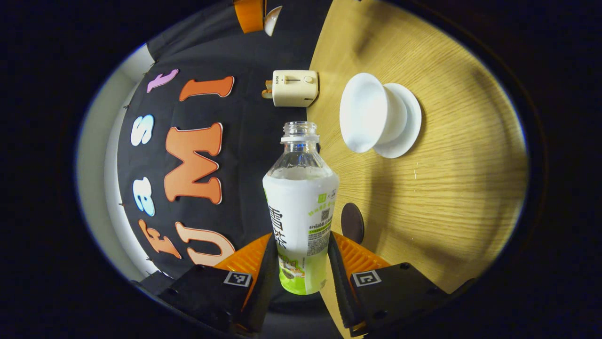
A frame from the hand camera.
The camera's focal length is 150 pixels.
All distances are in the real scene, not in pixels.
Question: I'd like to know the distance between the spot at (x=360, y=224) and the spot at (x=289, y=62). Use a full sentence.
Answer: The straight-line distance between the spot at (x=360, y=224) and the spot at (x=289, y=62) is 72.9 cm.

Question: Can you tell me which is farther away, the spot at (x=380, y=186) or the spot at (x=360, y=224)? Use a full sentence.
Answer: From the camera's viewpoint, the farther of the spot at (x=380, y=186) and the spot at (x=360, y=224) is the spot at (x=360, y=224).

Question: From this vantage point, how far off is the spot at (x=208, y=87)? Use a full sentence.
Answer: From where the picture was taken, the spot at (x=208, y=87) is about 49.3 cm away.

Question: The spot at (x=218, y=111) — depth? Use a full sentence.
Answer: The spot at (x=218, y=111) appears at a camera distance of 52.6 cm.

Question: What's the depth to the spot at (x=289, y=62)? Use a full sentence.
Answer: From the look of it, the spot at (x=289, y=62) is 50.1 cm from the camera.

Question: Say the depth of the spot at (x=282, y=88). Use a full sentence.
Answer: Relative to the camera, the spot at (x=282, y=88) sits at a depth of 38.5 cm.

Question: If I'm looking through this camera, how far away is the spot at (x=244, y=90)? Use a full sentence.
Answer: The distance from the camera to the spot at (x=244, y=90) is 52.5 cm.

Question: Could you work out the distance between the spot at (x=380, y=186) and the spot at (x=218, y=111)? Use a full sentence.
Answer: The straight-line distance between the spot at (x=380, y=186) and the spot at (x=218, y=111) is 65.6 cm.

